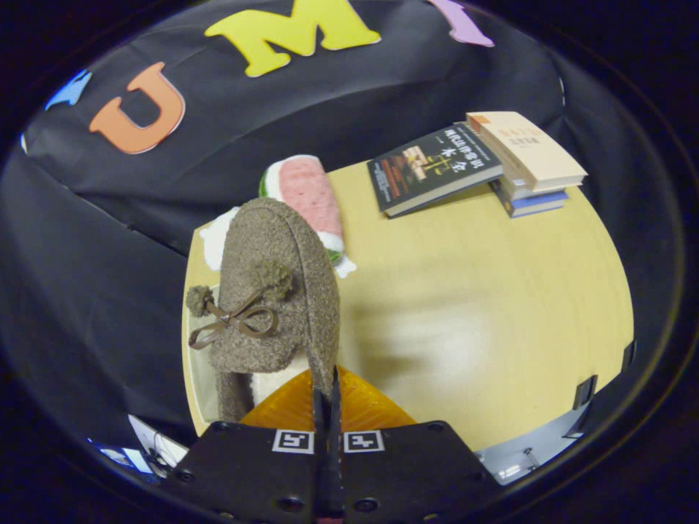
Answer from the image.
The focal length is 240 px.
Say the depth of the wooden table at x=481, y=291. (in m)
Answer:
About 0.362 m from the camera.
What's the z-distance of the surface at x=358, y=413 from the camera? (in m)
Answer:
0.082 m, roughly.
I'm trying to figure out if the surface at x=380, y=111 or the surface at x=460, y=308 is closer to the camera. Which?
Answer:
Going with the surface at x=460, y=308.
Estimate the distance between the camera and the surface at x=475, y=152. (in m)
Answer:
0.363 m.
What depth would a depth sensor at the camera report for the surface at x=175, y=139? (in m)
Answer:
The depth is 0.452 m.
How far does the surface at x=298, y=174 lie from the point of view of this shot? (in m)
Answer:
0.448 m.
